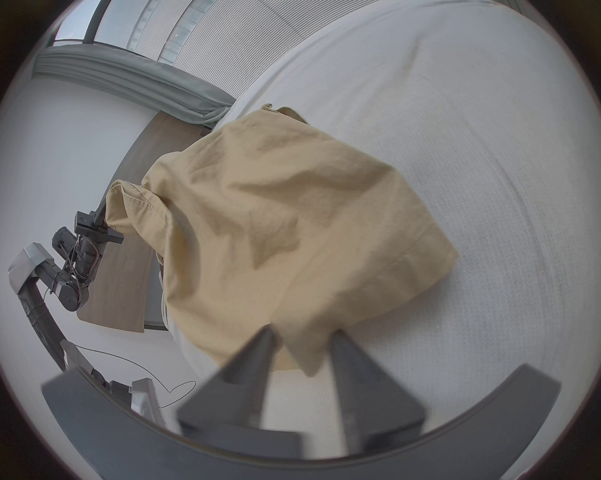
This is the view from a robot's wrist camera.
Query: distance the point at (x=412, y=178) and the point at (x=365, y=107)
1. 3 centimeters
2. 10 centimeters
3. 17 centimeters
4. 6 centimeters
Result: 2
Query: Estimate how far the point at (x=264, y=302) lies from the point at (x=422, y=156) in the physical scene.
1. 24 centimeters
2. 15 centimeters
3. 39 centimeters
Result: 2
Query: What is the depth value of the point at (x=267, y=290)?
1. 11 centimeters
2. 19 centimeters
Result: 1
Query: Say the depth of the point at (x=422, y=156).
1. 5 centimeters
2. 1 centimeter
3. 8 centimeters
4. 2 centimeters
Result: 3
